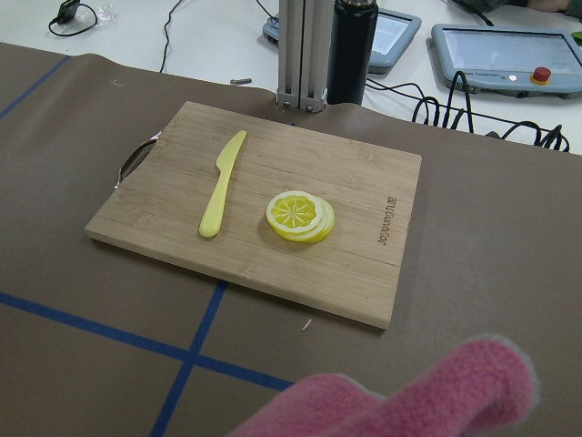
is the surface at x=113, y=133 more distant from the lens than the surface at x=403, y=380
yes
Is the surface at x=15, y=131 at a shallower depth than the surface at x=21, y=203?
no
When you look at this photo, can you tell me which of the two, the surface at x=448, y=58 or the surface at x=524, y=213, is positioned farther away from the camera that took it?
the surface at x=448, y=58
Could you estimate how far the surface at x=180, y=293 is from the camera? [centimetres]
41.8 centimetres
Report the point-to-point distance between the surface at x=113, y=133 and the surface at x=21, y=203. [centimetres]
14.5 centimetres
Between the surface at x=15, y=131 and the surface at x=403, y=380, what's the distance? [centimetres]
57.2 centimetres
